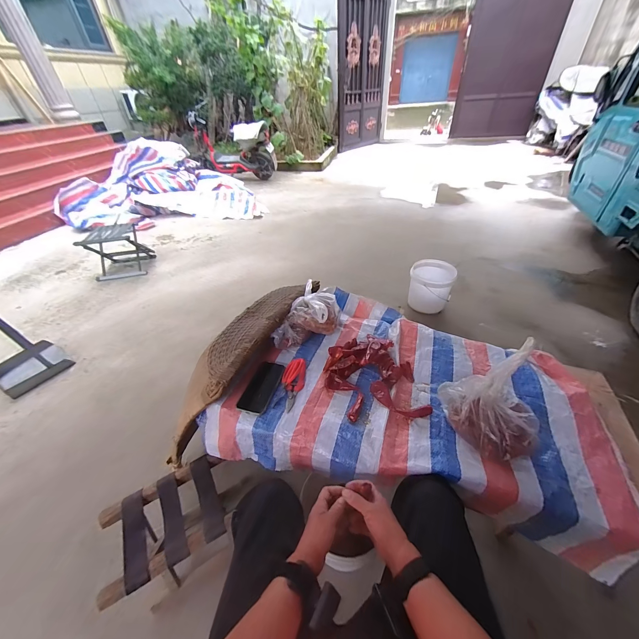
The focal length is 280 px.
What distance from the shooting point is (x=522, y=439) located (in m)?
0.557

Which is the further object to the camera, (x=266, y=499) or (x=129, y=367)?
(x=129, y=367)

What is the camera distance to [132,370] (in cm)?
138.5

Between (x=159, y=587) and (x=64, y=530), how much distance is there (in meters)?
0.401

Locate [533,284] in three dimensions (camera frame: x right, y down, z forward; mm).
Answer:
(1416, -231, 1819)

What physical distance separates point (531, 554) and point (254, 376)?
3.289ft

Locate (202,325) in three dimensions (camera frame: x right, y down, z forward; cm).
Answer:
(-69.6, 3.7, 163.6)

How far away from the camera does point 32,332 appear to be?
5.212ft

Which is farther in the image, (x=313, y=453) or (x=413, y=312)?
(x=413, y=312)

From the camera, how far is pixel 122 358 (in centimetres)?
144.0

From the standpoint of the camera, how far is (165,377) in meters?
1.402

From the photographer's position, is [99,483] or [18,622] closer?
[18,622]

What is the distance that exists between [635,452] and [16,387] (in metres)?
2.132

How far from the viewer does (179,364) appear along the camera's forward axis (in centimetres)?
146.7

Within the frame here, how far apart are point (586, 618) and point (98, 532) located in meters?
1.389

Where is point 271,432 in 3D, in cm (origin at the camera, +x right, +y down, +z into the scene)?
(-11.3, 26.7, 65.3)

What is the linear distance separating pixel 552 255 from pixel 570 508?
2040 millimetres

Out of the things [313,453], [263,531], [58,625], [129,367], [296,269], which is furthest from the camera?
[296,269]

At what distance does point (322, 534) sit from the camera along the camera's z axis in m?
0.456

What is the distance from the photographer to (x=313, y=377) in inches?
30.15

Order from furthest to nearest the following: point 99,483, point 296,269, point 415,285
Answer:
point 296,269 → point 415,285 → point 99,483

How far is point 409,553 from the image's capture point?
0.424m

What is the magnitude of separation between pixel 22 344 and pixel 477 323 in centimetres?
255.7
